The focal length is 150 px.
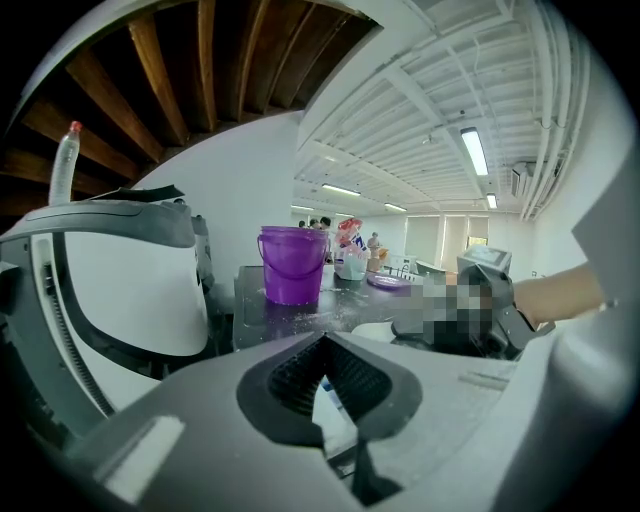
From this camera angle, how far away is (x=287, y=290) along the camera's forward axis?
305 millimetres

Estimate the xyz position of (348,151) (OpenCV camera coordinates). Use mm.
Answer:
(481, -1897, 2364)

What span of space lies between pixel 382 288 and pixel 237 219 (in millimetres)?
1425

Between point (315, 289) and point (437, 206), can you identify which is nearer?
point (315, 289)

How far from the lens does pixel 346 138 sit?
1986mm

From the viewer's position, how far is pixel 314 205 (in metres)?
4.799

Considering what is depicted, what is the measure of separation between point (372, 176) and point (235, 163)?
2.702 meters

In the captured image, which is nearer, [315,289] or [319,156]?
[315,289]

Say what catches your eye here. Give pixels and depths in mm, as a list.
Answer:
- bucket [293, 265]: 296 mm

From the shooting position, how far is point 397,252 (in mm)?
4998

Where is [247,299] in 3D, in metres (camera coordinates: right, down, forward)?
(-0.165, 0.095, 0.311)

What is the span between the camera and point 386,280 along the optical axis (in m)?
0.533

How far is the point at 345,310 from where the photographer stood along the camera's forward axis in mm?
306

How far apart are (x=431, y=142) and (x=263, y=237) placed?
2169 mm

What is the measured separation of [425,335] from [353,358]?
12.5 centimetres

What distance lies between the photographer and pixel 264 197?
4.735 ft

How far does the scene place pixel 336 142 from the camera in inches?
83.72

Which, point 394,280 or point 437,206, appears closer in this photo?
point 394,280
